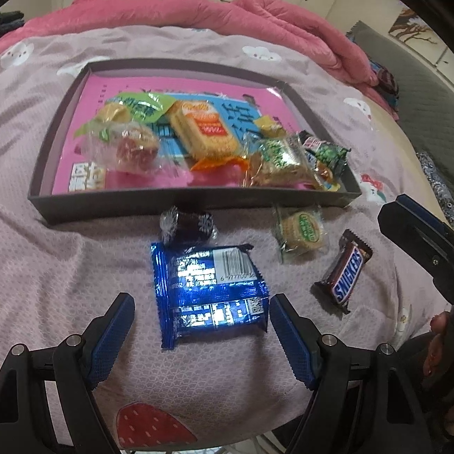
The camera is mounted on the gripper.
[request] From the camera's perspective, is 'to the right of the blue foil packet at (209, 290)' a wrong description of where the round green-label cookie is?
[A] no [B] yes
[reply] [A] no
[request] If this image were split down the middle into two tiles, which tile would lack the round green-label cookie, left or right?
[A] left [B] right
[reply] [A] left
[request] If you cut the picture in two and binned the half without the part of the grey tray at (44, 168), which half, right or left, did you bin?
[A] left [B] right
[reply] [B] right
